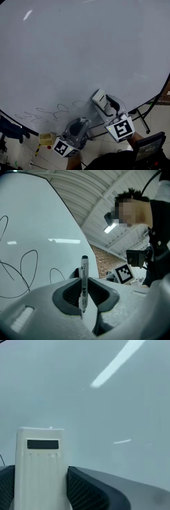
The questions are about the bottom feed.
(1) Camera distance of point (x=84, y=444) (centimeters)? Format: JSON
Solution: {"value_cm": 12.7}
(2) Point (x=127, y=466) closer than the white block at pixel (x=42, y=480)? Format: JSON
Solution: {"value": false}
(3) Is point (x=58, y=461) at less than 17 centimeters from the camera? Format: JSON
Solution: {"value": true}
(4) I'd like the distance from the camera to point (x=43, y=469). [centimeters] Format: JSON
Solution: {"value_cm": 8.7}
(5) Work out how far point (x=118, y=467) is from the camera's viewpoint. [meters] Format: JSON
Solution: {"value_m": 0.120}
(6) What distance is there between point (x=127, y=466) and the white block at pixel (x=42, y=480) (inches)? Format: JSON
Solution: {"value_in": 3.5}
